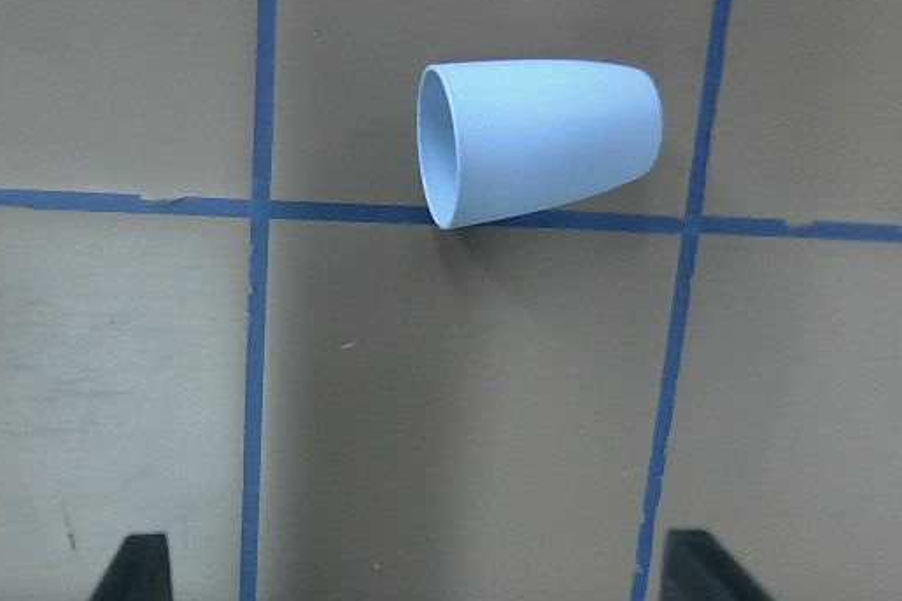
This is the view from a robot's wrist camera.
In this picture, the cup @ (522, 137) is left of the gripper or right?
right
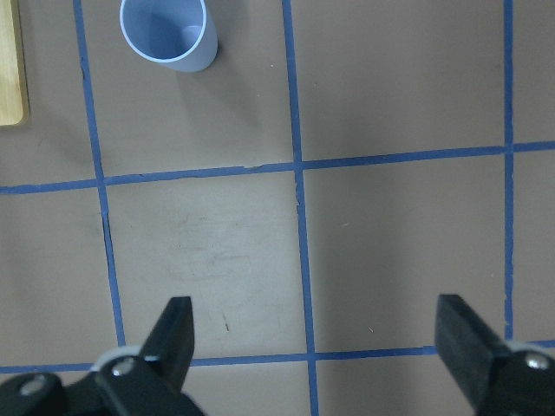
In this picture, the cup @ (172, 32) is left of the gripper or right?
left
